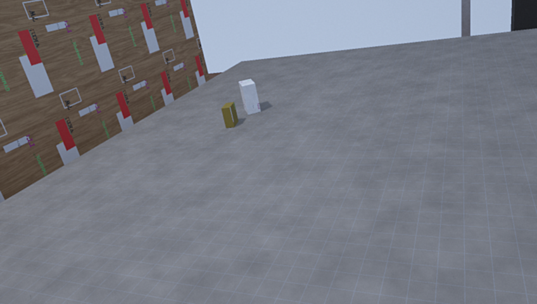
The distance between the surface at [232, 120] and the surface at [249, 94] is 4 inches.
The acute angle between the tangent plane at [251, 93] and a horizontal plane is 90°.
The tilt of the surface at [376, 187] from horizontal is 0°.
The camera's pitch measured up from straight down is 67°.
